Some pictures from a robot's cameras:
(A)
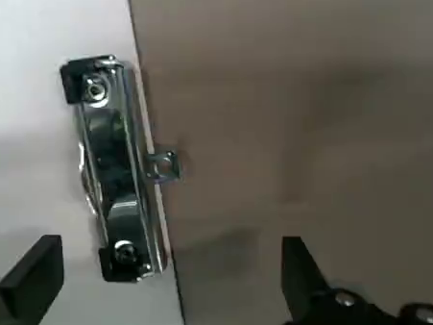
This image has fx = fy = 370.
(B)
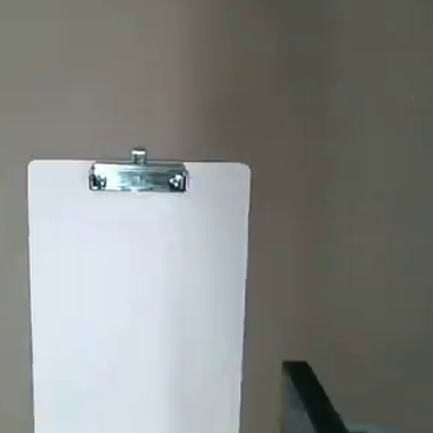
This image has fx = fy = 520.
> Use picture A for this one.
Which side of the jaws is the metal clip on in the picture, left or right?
left
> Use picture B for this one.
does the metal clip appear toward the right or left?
left
